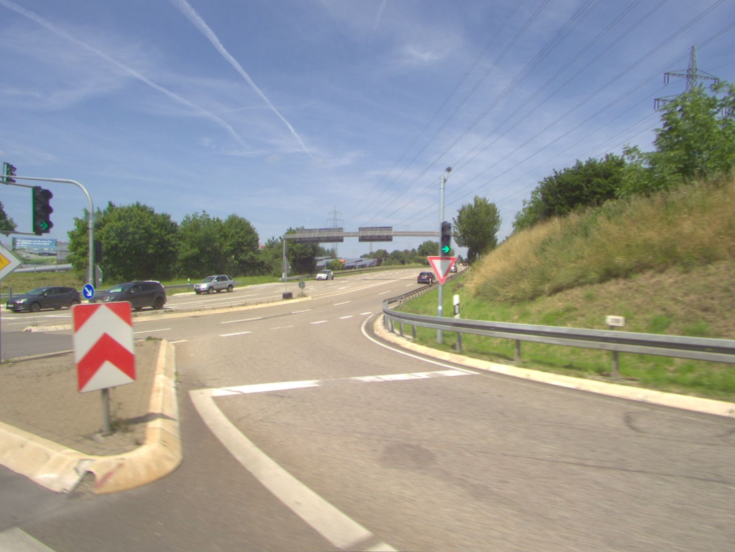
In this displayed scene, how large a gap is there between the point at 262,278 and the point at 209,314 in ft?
134

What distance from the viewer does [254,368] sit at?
346 inches

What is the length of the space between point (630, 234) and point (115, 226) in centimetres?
5197

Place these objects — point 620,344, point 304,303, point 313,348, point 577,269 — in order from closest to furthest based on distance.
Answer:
point 620,344
point 313,348
point 577,269
point 304,303

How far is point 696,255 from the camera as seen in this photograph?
1065 centimetres

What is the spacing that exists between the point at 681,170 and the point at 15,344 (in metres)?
22.3

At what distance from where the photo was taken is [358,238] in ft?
214

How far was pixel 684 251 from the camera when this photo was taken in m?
10.9

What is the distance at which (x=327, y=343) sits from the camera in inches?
524

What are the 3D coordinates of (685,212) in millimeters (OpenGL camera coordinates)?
(9505, 1814, -13486)

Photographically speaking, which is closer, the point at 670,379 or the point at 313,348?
the point at 670,379

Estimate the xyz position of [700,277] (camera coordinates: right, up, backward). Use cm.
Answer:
(755, -3, -1018)

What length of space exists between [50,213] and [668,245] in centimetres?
1429

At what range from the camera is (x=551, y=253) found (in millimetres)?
18265

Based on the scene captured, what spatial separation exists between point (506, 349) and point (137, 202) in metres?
55.5

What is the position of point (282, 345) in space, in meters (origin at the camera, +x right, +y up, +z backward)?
(-2.36, -1.86, -12.55)

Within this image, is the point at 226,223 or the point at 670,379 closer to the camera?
the point at 670,379

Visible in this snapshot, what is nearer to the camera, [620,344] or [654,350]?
[654,350]

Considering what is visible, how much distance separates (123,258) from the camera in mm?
51528

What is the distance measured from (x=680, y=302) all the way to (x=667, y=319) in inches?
26.2

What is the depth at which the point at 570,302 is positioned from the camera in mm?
12455

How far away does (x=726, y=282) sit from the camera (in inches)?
374

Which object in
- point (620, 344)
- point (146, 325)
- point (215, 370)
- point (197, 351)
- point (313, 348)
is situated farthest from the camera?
point (146, 325)
